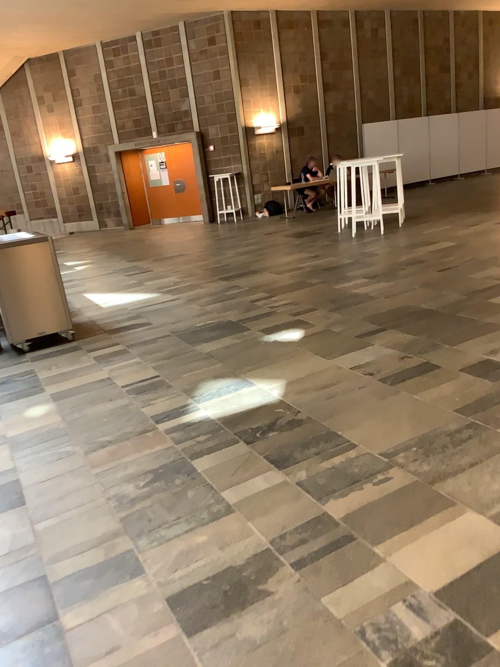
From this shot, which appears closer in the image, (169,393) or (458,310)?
(169,393)

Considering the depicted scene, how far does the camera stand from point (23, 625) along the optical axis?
1933 mm

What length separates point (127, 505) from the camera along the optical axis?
254 centimetres

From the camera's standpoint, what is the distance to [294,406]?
336 cm

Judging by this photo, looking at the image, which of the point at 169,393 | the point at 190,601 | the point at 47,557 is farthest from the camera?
the point at 169,393

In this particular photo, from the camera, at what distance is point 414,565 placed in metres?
1.98

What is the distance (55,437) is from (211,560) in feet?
5.17

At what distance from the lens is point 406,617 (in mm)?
1764

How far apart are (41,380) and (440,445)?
3.03m

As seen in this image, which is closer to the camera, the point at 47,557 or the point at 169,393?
the point at 47,557

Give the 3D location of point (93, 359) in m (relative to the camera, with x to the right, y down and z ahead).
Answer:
(-1.30, 0.28, 4.64)

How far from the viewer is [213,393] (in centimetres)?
365

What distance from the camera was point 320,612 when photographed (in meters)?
1.83

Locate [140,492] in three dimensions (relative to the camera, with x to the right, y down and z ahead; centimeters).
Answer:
(-51, 79, 263)

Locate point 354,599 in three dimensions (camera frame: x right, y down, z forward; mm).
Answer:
(355, 919, 1864)

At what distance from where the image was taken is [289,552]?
2119 mm

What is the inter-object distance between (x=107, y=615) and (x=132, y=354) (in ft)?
9.37

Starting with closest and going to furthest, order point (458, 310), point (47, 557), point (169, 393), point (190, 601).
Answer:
point (190, 601) < point (47, 557) < point (169, 393) < point (458, 310)

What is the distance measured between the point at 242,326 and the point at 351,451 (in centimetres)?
237

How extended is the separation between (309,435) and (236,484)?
1.82 ft

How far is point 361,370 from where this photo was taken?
12.3 feet

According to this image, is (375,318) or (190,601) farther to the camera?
(375,318)

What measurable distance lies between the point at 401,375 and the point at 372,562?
1.75 m
